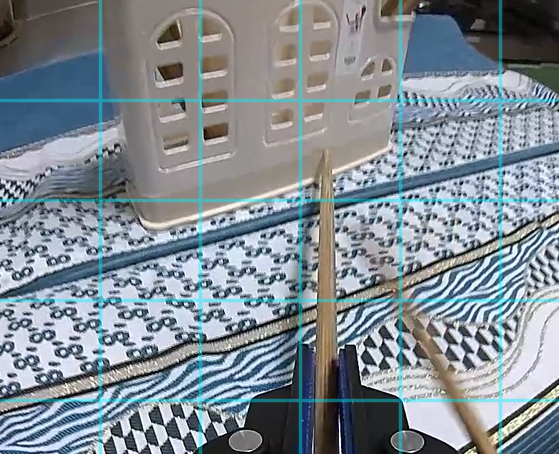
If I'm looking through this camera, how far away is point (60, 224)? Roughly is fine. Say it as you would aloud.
Twenty-four centimetres.
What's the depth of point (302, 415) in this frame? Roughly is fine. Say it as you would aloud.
Nine centimetres.
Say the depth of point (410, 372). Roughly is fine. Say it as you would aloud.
Eighteen centimetres.
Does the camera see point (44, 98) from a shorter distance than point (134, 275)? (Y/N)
N.
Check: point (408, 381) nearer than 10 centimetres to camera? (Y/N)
N.
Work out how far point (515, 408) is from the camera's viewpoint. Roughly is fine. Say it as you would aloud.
Seventeen centimetres.
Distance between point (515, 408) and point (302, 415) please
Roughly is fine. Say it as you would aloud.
Fourteen centimetres.
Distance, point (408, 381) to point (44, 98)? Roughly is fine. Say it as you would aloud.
Forty-one centimetres.
